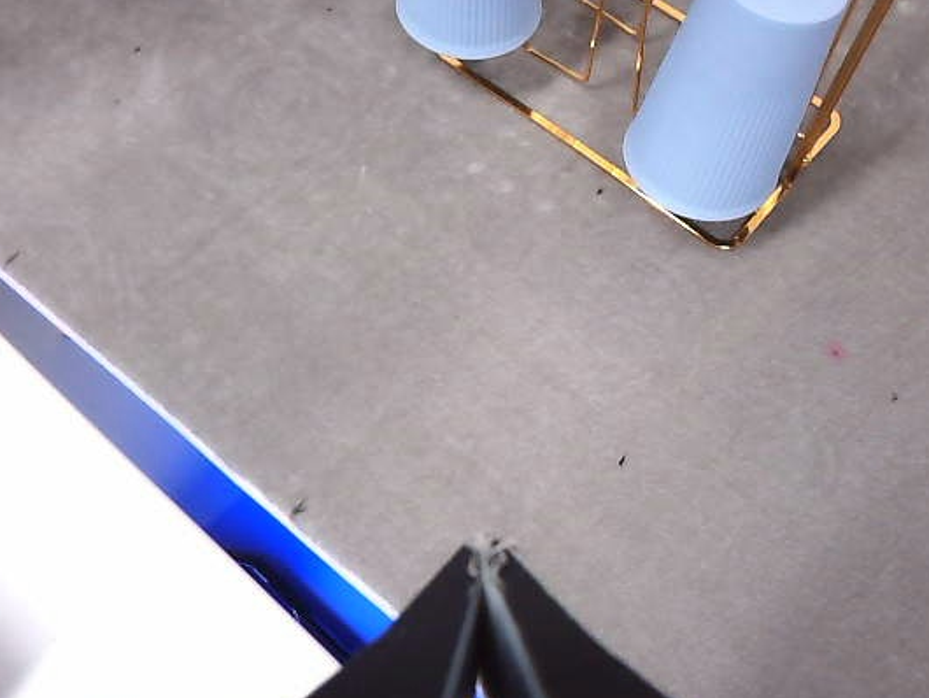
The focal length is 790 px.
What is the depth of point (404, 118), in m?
0.469
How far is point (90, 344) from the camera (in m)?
0.407
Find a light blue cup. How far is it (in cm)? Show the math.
Pixel: (712, 132)
Edge pixels: (663, 65), (801, 118)
Span in the image = √((801 - 663)² + (118 - 65)²) = 148 px
True span ≈ 6.6 cm
Depth = focal length · true span / span in the image = 790 · 6.6 / 148 = 35.2 cm
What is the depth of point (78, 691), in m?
0.349
